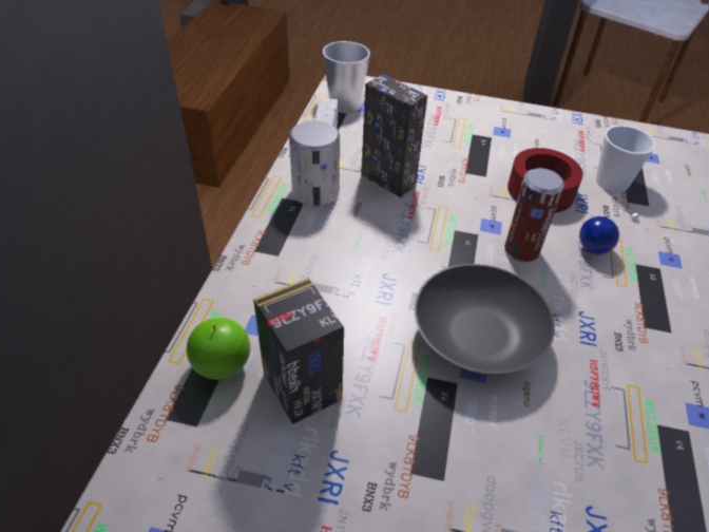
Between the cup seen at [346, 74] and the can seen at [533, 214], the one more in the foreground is the can.
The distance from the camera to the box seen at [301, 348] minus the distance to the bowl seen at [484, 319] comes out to -19.4 cm.
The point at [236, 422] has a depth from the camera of 66.3 cm.
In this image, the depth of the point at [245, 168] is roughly 225.0 cm.
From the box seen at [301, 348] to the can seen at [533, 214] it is 38.7 cm.
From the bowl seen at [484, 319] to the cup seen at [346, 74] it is 52.4 cm.
